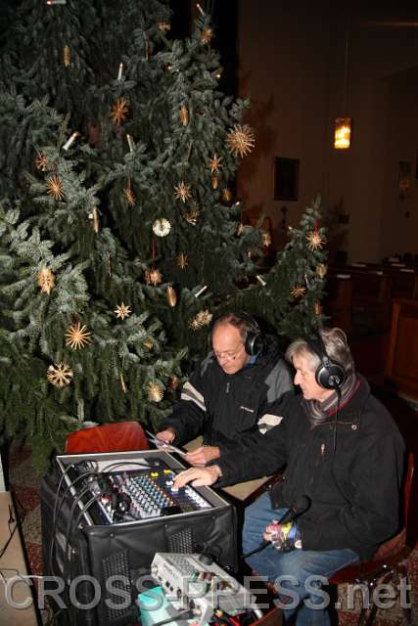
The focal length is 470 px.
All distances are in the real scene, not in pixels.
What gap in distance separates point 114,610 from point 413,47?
12.5 m

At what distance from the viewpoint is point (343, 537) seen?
1688mm

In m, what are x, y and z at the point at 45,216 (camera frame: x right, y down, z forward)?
(-0.89, -0.53, 2.58)

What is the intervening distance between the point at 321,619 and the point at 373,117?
1225cm

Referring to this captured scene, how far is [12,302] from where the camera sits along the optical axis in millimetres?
2641

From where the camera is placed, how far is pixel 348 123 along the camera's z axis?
8945 millimetres

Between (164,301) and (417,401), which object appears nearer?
(164,301)

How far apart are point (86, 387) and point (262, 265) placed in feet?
22.9

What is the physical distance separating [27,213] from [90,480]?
2278mm

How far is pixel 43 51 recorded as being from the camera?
3078mm

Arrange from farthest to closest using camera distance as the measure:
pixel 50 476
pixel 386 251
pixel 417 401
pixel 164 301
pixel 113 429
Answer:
pixel 386 251 → pixel 417 401 → pixel 164 301 → pixel 113 429 → pixel 50 476

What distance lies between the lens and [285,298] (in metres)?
3.69

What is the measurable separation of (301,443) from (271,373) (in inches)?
22.2

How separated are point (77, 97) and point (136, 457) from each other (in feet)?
8.62

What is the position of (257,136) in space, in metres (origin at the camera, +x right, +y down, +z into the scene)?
(1.08, -3.91, 10.43)

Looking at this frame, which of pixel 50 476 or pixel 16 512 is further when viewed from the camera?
pixel 16 512

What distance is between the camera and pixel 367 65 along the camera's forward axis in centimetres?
1152

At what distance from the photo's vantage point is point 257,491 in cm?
232

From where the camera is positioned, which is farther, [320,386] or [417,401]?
[417,401]

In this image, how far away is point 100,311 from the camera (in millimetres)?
2588

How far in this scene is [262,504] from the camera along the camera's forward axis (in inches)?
85.9

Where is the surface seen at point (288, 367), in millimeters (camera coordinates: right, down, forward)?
(420, 288, 2496)

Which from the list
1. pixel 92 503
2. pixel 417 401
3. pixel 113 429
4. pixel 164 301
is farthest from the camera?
pixel 417 401
